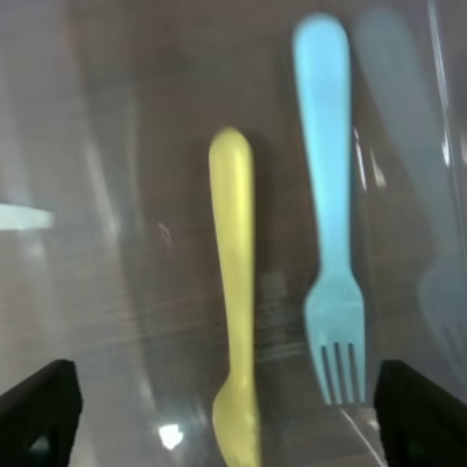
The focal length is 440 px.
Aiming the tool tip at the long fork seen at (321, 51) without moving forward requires 3.8 cm to the right and 5.8 cm up.
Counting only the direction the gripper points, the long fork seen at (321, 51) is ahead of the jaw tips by 12.4 cm.
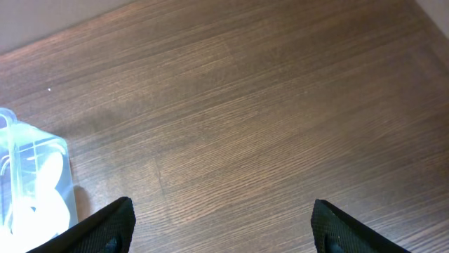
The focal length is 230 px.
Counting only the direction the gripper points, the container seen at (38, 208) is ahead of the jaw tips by 16.0 cm.
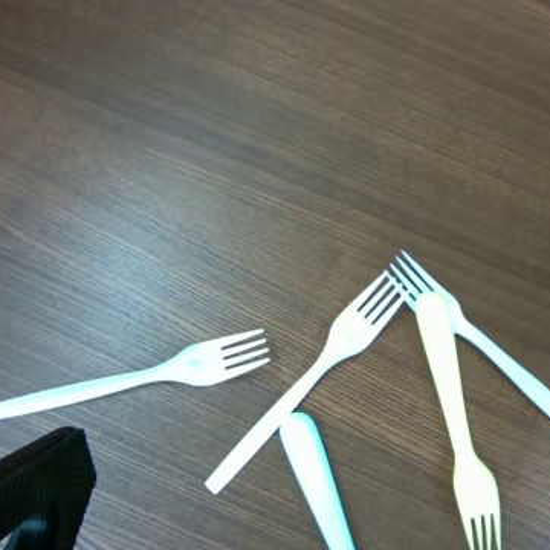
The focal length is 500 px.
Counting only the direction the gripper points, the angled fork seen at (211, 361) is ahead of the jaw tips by 18.3 cm.
